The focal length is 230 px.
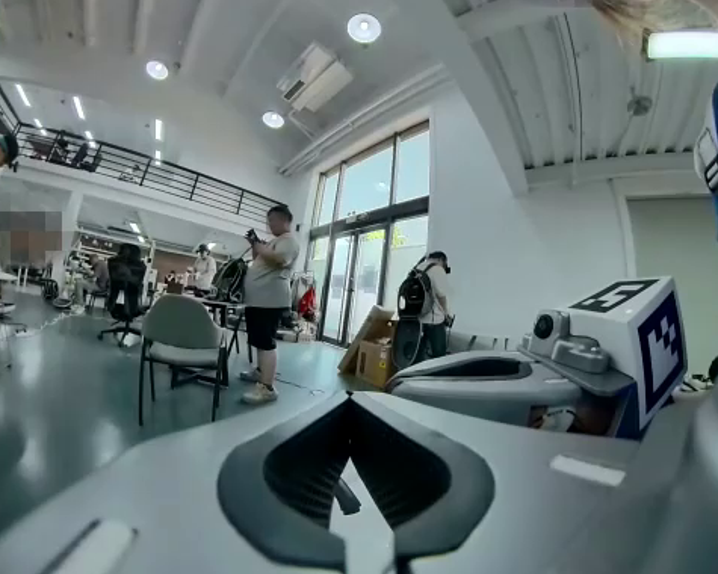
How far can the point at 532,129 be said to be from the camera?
5.276 feet

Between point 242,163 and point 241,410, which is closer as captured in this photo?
point 241,410

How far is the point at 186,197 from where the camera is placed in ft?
15.074

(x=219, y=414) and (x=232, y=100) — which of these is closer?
(x=219, y=414)

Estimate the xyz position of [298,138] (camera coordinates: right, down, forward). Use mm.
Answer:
(-1725, -4349, 5770)

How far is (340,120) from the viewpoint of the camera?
186.65 inches

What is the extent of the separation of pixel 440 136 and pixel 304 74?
2.768 m

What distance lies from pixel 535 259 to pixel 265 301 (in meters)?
2.768

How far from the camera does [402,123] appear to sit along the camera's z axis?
385.7 cm

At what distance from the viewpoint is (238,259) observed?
6.016 feet

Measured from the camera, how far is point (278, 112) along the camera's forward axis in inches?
197.24

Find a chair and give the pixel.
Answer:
[183,340]

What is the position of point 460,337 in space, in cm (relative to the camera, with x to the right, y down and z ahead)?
(106.8, 53.6, 228.5)

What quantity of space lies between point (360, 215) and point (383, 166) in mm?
1141

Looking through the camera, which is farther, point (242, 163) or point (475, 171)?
point (242, 163)

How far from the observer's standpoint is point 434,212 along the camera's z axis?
3.107 m

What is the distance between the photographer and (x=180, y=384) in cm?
150.2

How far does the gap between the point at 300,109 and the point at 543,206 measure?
202.29 inches
